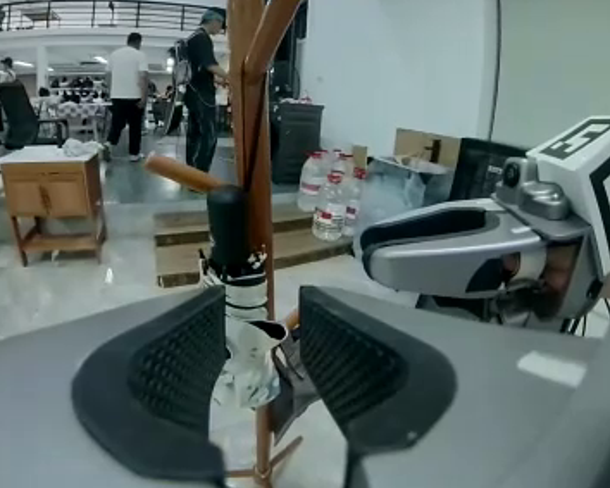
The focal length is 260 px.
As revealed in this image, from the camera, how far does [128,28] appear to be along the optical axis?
3601mm

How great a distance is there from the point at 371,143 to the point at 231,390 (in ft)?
8.043

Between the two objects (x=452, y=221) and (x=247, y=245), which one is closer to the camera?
(x=452, y=221)

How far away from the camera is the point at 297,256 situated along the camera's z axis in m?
1.895

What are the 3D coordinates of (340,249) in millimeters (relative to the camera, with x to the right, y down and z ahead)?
(275, 44, 2088)

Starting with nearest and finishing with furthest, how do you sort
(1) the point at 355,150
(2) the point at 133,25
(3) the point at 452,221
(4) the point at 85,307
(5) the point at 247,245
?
(3) the point at 452,221 < (5) the point at 247,245 < (4) the point at 85,307 < (1) the point at 355,150 < (2) the point at 133,25

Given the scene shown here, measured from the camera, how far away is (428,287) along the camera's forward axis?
154mm

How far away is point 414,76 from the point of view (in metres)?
1.759

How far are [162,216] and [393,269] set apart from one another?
2066mm

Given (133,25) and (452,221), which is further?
(133,25)

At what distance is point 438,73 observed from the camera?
1584mm

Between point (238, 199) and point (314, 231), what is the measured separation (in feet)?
6.358

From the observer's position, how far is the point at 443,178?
1.485 metres

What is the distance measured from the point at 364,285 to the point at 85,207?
1874 millimetres

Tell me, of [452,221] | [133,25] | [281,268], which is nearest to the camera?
[452,221]

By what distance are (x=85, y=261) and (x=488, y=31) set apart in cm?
318.9

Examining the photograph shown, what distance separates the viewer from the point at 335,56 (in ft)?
7.792

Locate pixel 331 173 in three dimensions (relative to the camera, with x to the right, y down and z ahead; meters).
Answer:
(0.218, -0.540, 1.982)

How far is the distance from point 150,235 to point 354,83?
7.896 feet

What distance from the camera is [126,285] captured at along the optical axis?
141.5 centimetres

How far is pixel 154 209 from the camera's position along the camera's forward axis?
6.273ft

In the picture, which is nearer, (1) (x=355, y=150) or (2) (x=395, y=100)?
(2) (x=395, y=100)

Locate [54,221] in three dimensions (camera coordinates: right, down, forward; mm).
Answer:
(-1736, -31, 1348)
